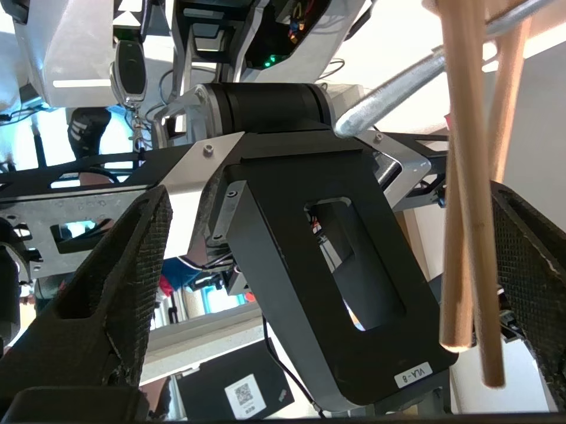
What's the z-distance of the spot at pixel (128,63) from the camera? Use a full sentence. The spot at pixel (128,63) has a depth from the camera of 13.7 inches.
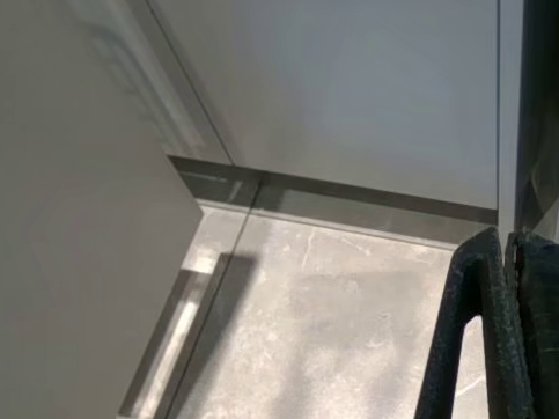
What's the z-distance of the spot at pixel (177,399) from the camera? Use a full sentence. The spot at pixel (177,399) has a depth from the camera of 35.3 inches.
